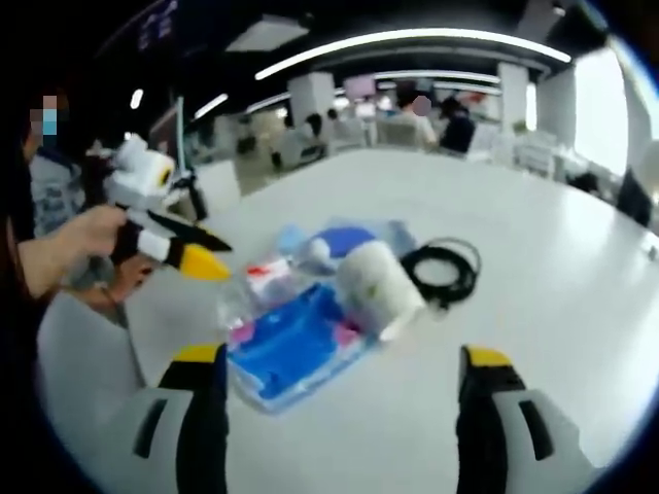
Question: What's the range from the camera to point [392, 151]?
Answer: Its depth is about 0.953 m.

Question: What's the range from the camera to point [292, 227]?
Answer: Its depth is about 0.371 m.

Question: What's the range from the camera to point [457, 411]?
Answer: Its depth is about 0.128 m.

Question: What's the range from the camera to point [466, 382]?
Answer: Its depth is about 0.067 m.

